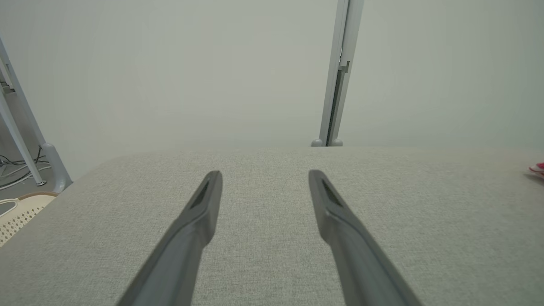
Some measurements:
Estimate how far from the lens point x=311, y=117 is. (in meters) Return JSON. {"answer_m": 0.782}
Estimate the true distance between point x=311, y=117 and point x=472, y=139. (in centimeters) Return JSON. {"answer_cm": 65.2}
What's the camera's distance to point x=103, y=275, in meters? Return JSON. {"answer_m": 0.209}
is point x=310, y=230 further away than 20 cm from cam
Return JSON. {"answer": true}
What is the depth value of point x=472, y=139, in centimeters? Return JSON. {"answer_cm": 84.5}
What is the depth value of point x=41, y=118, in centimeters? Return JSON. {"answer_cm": 72.3}
